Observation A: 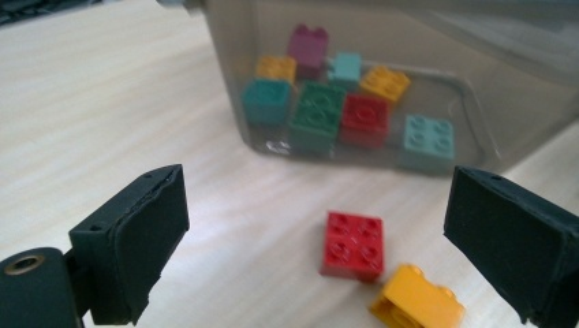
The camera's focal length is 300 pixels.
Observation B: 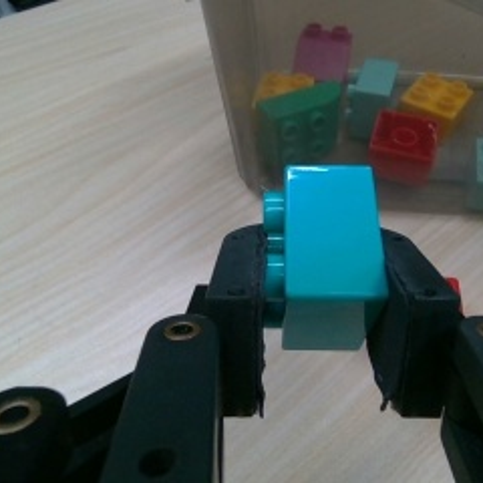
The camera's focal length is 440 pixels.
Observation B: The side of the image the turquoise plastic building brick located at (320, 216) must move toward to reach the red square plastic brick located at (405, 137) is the right.
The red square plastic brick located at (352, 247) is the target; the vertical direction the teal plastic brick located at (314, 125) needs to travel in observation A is down.
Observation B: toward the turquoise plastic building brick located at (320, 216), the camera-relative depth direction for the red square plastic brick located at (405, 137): closer
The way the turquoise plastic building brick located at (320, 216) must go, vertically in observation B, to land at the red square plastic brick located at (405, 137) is up.
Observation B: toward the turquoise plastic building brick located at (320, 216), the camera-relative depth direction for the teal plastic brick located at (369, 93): closer
